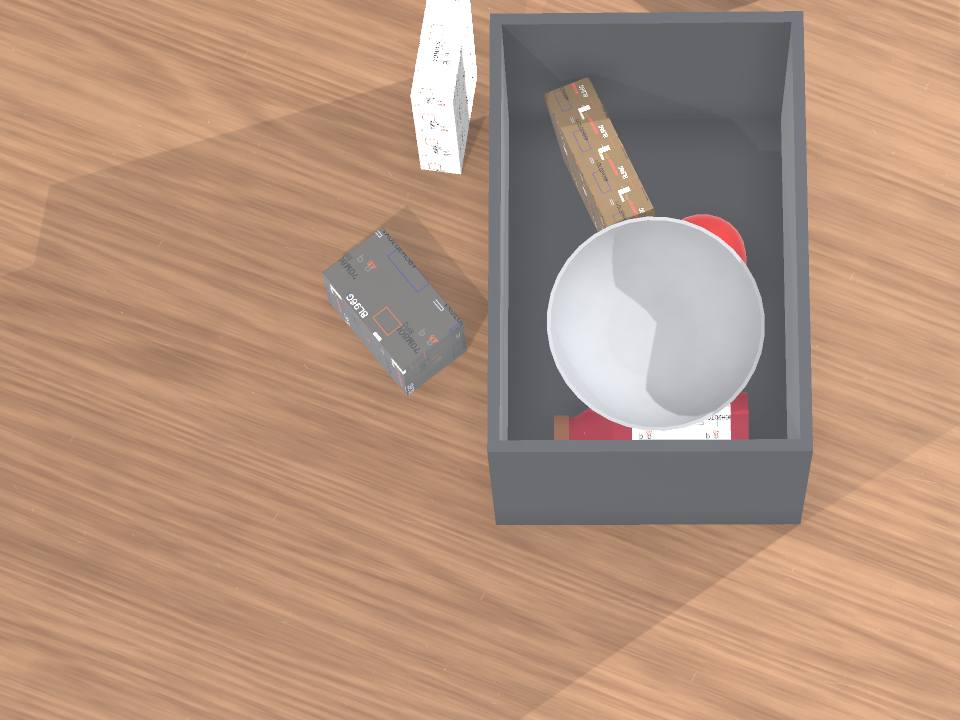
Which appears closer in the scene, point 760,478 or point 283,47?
point 760,478

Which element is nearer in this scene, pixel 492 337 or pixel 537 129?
pixel 492 337

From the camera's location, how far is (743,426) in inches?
123.80

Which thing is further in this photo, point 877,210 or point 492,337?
point 877,210

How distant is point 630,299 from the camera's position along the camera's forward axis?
309.1 centimetres

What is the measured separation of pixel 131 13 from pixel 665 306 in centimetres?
60.0

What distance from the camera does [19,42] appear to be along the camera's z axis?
132.00 inches

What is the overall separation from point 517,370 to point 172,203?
0.343 meters

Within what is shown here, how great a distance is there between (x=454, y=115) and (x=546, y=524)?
0.358m

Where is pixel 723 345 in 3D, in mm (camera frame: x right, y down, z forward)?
(201, -12, 3079)

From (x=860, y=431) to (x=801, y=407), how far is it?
23.3 centimetres

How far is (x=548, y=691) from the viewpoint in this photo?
10.343ft

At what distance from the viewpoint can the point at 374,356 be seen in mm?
3249

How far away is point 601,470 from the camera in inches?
119.58

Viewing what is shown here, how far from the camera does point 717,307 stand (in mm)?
3086

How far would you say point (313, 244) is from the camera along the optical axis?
3.283 metres

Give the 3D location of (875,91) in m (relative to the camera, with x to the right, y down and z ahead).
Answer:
(0.350, -0.238, 3.309)
